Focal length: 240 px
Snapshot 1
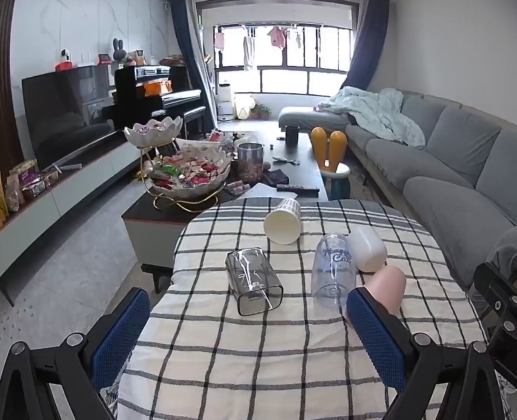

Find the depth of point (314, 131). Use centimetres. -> 141
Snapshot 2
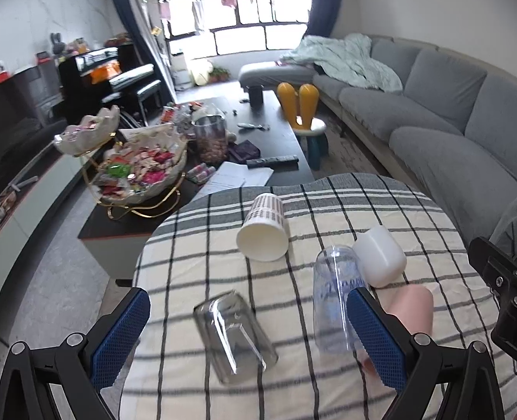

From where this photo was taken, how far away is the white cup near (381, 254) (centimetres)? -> 29
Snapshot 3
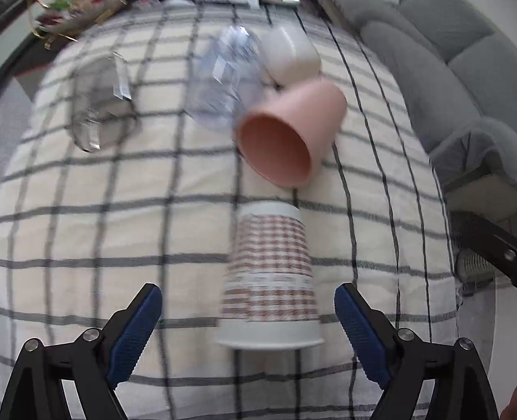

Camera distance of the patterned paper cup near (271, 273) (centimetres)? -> 14
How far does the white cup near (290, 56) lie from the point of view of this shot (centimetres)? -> 23
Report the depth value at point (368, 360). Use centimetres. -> 7
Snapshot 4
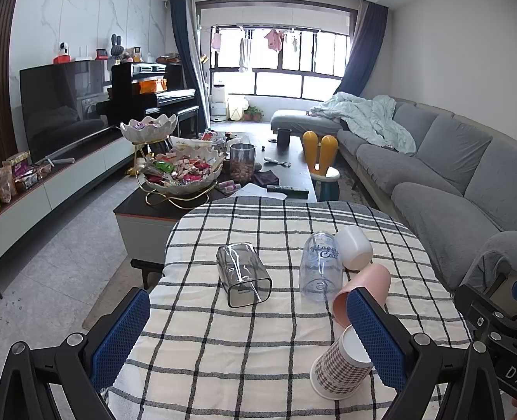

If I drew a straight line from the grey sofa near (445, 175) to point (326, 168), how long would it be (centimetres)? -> 95
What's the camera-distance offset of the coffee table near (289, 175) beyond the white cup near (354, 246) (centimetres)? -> 66
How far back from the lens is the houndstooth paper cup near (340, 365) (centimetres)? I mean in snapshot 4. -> 20
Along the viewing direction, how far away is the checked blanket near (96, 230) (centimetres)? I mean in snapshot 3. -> 18
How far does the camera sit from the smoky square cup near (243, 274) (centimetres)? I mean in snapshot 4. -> 34
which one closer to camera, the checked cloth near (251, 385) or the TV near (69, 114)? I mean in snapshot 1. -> checked cloth
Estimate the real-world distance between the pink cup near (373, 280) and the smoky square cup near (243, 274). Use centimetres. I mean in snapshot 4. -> 20
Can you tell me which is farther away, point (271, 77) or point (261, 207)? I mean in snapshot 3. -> point (271, 77)
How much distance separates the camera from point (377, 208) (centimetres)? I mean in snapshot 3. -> 25
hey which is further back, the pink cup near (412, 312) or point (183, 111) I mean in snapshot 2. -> point (183, 111)
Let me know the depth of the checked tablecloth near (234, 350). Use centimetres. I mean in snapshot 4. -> 28
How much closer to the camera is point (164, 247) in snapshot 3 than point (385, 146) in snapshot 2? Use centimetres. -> 93
